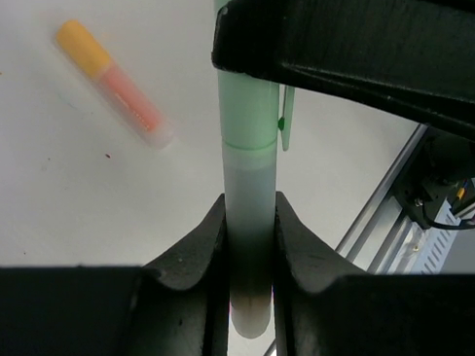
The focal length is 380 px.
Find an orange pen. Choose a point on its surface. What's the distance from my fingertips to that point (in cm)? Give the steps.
Where the fingertips would meet: at (250, 200), depth ≈ 14.9 cm
Orange pen: at (114, 86), depth ≈ 29.2 cm
Ahead = object depth - fingertip depth = 29.2 - 14.9 = 14.3 cm
Right of the fingertips ≈ -10.6 cm
Down from the fingertips ≈ -6.9 cm
Distance = √(ahead² + right² + down²) = √(14.3² + (-10.6)² + (-6.9)²) = 19.1 cm
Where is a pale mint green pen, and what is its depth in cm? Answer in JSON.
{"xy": [249, 181], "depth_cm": 9.6}
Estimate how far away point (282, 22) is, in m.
0.07
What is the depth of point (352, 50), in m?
0.07
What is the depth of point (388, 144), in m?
0.47
